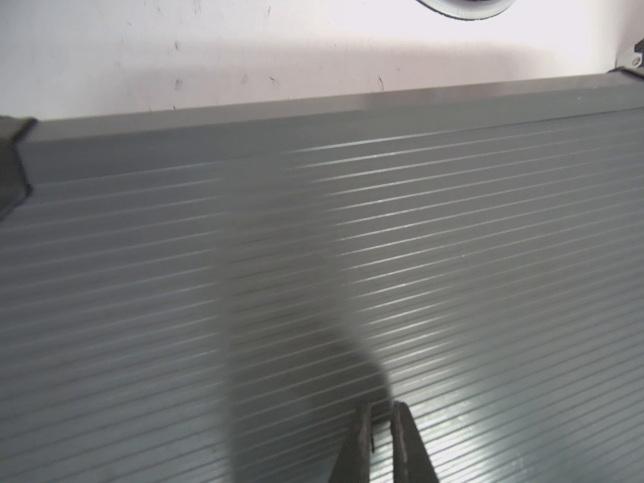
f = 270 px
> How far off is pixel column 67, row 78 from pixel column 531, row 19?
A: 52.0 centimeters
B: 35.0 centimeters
B: 35.0 centimeters
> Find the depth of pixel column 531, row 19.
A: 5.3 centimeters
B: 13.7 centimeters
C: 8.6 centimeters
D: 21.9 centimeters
D: 21.9 centimeters
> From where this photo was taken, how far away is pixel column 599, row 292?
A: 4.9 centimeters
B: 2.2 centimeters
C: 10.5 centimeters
C: 10.5 centimeters
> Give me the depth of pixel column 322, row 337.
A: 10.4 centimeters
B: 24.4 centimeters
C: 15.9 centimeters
A: 10.4 centimeters
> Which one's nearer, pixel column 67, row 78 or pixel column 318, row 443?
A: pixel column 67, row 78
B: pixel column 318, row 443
B: pixel column 318, row 443
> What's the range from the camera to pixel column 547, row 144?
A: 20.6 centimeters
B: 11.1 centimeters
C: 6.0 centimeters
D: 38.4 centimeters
B: 11.1 centimeters
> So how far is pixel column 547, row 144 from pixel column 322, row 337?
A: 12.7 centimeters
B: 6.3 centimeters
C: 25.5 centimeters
A: 12.7 centimeters
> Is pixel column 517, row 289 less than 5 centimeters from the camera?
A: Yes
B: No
B: No
